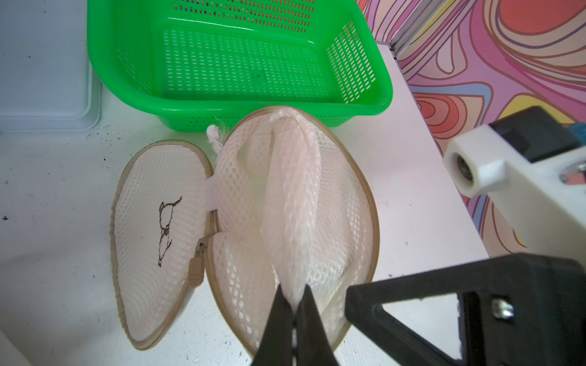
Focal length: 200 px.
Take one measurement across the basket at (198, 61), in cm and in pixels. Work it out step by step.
True span ≈ 37.5 cm
Opposite edges: (92, 65), (385, 65)
Span in the image = 385 - 92 = 293 px
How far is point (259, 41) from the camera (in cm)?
38.7
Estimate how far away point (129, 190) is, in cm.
20.3
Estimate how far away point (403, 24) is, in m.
0.560
